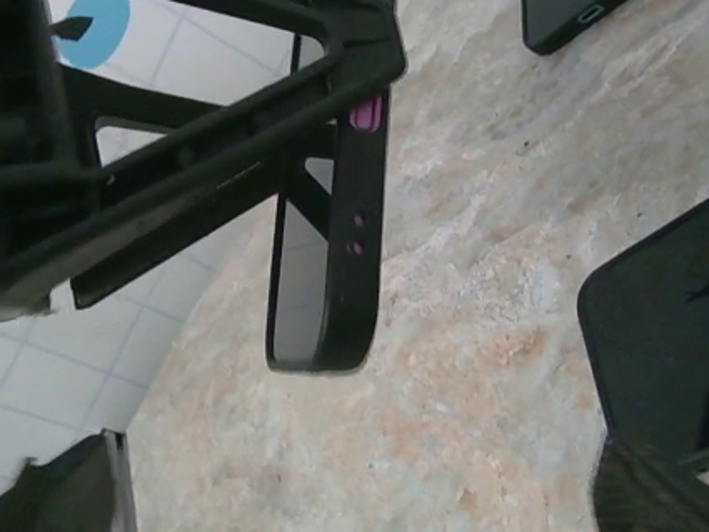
What's the distance to point (549, 12) from the camera position, in inches? 12.4 inches.
Distance of point (708, 107) from the lens, in inches? 9.0 inches.
Give the 3D distance separating point (708, 107) and point (519, 204). In inches, please. 3.4 inches.
